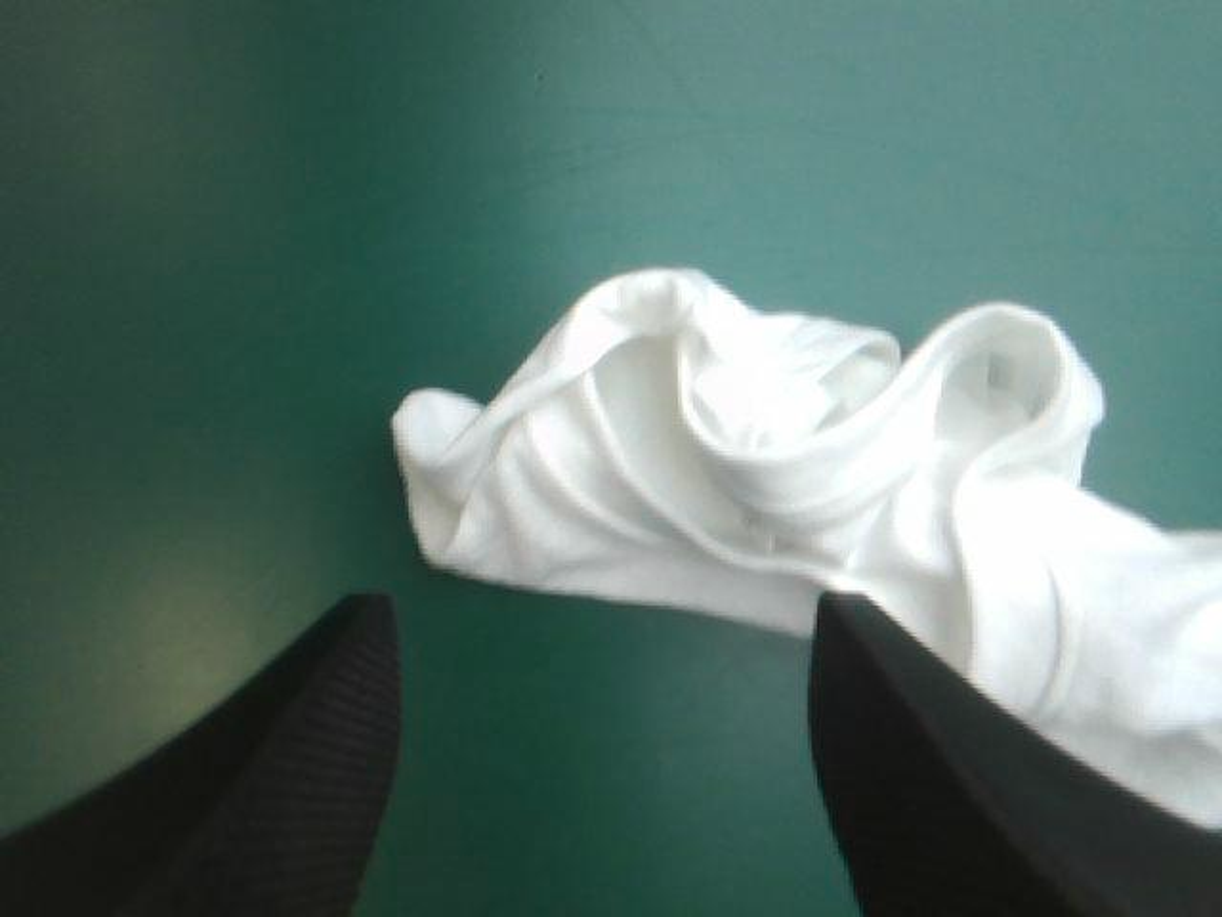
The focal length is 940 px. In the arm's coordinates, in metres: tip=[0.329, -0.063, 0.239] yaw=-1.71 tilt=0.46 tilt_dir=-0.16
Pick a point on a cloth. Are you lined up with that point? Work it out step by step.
Cloth: pixel (690, 449)
Spot straight below the gripper: (604, 570)
Gap right in the picture ≈ 0.025 m
Gap up in the picture ≈ 0.034 m
Picture right, in the arm's axes = (cos(yaw), sin(yaw)) = (cos(-1.71), sin(-1.71)) = (-0.139, -0.990)
Picture up, in the arm's axes = (-sin(yaw), cos(yaw)) = (0.990, -0.139)
Move = gap right × picture right + gap up × picture up = 0.025 × (-0.139, -0.990) + 0.034 × (0.990, -0.139) = (0.030, -0.029) m
Goal = tip + move = (0.329, -0.063) + (0.030, -0.029) = (0.359, -0.092) m
Length of the move = √(0.030² + (-0.029)²) = 0.042 m
Lined up (within 0.02 m)? 0.042 ≥ 0.02, so no
